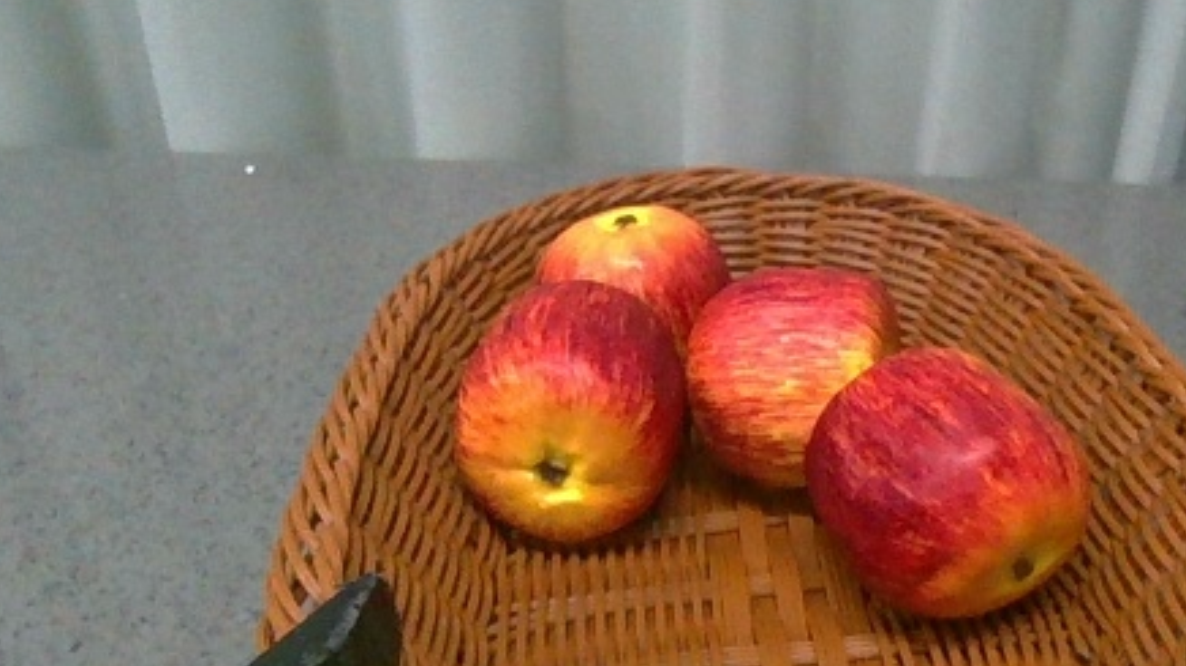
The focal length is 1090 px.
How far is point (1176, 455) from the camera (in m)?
0.30
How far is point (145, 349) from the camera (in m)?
0.44
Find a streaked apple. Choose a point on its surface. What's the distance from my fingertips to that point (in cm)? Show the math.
Where the fingertips would meet: at (834, 592), depth: about 10.2 cm
Streaked apple: at (947, 482), depth: about 26.3 cm
Ahead = object depth - fingertip depth = 26.3 - 10.2 = 16.1 cm
Right of the fingertips: about 4.2 cm
Down from the fingertips: about 0.7 cm
Total distance = sqrt(ahead^2 + right^2 + down^2) = sqrt(16.1^2 + 4.2^2 + 0.7^2) = 16.7 cm
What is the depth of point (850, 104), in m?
0.67
